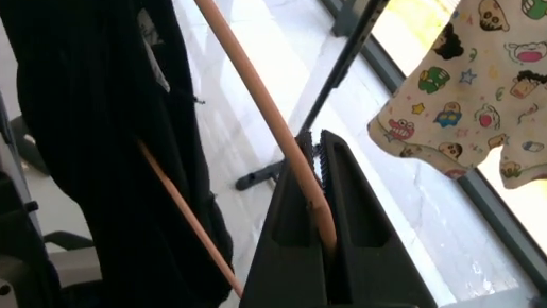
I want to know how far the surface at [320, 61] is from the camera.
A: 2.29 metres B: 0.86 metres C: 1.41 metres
C

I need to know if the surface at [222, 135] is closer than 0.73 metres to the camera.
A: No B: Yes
A

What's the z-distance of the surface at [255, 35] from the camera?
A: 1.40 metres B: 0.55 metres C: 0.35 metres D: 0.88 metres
A

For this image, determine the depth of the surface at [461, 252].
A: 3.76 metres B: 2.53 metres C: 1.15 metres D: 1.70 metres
C

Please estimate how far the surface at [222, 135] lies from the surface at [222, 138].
0.01 metres

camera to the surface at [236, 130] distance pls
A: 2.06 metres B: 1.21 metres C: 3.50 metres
B

